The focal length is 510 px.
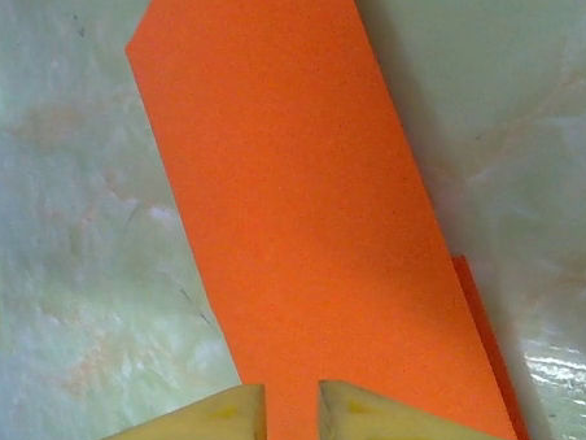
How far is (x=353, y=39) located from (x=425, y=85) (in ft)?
0.067

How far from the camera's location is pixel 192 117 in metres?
0.161

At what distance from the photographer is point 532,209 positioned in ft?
0.324

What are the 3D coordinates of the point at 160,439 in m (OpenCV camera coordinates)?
(-0.019, 0.031, 0.072)

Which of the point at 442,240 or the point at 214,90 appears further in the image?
the point at 214,90

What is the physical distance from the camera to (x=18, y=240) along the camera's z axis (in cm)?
30.6

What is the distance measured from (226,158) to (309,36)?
4.8 centimetres

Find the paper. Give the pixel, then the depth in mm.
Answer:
[305, 182], 134 mm

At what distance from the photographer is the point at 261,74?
13.6 centimetres

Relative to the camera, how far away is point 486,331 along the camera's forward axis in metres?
0.110

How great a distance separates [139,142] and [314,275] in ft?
0.300

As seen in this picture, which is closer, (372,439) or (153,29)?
(372,439)

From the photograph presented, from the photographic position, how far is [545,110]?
0.093 m

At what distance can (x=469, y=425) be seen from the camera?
11.6 centimetres

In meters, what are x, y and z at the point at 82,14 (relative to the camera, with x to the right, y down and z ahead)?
(-0.084, -0.081, 0.196)

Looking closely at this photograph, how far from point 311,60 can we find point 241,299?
0.264 ft

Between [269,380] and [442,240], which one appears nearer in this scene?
[442,240]

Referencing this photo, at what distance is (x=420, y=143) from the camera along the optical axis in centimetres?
11.1
